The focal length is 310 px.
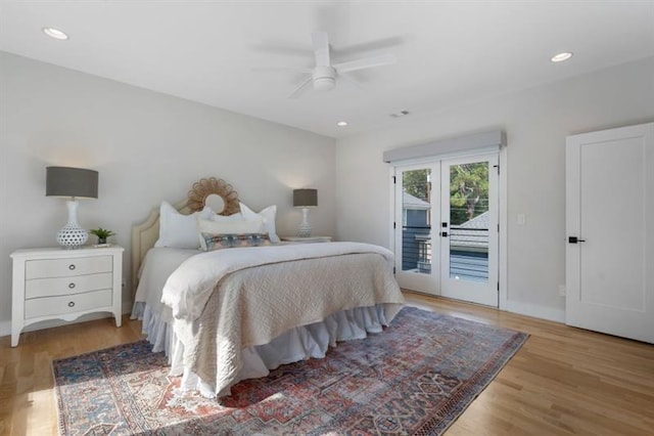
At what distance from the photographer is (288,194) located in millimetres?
4965

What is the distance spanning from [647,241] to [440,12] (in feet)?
8.61

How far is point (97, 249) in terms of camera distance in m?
2.85

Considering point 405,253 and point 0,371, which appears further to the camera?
point 405,253

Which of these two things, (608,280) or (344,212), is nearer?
(608,280)

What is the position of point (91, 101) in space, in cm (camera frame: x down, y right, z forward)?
(-119, -241, 319)

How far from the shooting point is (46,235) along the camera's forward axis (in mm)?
2957

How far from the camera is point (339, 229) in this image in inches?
220

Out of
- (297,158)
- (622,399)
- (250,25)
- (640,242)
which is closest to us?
(622,399)

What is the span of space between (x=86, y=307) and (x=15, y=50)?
2.34 metres

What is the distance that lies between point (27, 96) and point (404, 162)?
4270mm

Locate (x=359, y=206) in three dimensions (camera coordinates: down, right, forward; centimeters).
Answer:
(-20, 55, 529)

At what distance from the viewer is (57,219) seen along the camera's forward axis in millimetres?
3012

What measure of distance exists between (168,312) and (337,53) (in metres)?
2.48

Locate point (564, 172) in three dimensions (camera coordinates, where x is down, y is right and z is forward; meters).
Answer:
(-0.47, 2.47, 3.25)

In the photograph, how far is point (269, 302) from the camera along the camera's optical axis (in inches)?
80.7

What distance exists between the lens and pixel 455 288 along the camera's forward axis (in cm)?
410

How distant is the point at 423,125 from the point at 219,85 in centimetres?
275

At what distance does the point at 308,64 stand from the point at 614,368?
345 cm

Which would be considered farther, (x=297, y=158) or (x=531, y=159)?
(x=297, y=158)

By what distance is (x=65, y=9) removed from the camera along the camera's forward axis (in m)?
2.18

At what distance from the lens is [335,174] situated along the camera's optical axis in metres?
5.67

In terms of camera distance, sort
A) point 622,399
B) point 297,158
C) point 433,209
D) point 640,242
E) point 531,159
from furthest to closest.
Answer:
point 297,158, point 433,209, point 531,159, point 640,242, point 622,399
